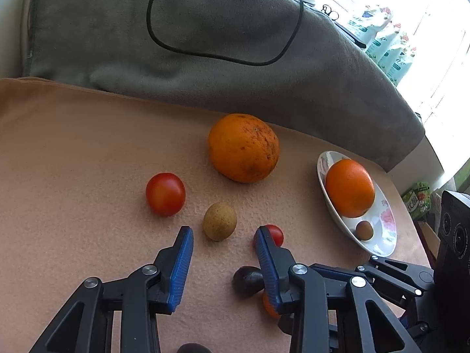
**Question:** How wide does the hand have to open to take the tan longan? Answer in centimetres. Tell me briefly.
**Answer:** Around 2.6 cm, I'd say.

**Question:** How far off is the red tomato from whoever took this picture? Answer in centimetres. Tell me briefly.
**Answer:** Roughly 14.1 cm from the viewpoint.

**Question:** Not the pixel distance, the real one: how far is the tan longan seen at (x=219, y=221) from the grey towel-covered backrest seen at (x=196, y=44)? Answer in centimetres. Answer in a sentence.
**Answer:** It's about 17.9 cm.

